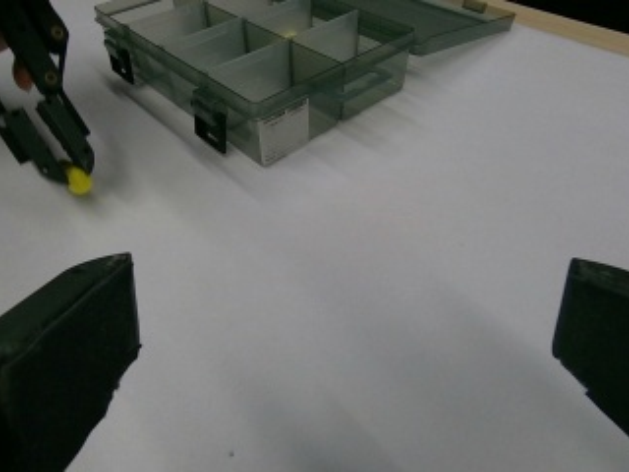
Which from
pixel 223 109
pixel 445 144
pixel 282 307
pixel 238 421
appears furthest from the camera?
pixel 445 144

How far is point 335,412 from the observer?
0.154m

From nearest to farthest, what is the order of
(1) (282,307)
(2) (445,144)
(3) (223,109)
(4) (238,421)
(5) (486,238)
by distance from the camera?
(4) (238,421) → (1) (282,307) → (5) (486,238) → (3) (223,109) → (2) (445,144)

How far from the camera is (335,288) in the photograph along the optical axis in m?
0.189

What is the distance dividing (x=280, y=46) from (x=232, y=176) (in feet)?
0.290

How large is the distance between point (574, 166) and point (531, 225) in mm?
59

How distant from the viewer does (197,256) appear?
20.3 centimetres

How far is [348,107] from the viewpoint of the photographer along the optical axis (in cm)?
26.8

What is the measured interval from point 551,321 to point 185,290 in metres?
0.156

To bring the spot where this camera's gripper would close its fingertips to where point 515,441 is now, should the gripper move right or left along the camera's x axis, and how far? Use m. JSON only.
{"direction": "right", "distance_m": 0.063}

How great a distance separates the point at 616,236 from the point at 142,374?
221 millimetres

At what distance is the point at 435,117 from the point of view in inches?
10.88

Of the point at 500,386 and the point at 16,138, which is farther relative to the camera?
the point at 16,138

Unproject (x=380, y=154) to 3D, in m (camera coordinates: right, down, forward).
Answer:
(0.038, -0.048, 0.252)

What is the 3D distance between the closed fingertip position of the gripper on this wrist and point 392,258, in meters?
0.092

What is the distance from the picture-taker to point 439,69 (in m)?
0.317

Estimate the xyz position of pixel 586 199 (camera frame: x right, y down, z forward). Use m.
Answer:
(0.140, -0.019, 0.223)

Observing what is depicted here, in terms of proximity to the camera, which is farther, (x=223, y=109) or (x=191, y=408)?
(x=223, y=109)

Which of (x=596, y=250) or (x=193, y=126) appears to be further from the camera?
(x=193, y=126)

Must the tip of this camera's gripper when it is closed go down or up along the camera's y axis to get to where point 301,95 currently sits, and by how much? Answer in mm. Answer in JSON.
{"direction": "up", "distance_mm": 82}

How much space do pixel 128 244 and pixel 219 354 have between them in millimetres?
80

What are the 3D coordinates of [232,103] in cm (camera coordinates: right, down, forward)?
(-4.3, -7.0, 22.4)

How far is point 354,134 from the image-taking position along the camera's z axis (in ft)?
0.871

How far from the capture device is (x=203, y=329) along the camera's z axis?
17.8cm

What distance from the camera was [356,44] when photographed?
1.001 feet

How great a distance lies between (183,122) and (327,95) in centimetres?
10.0

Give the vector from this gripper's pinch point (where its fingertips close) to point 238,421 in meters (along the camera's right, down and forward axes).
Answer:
(-0.033, 0.060, 0.040)
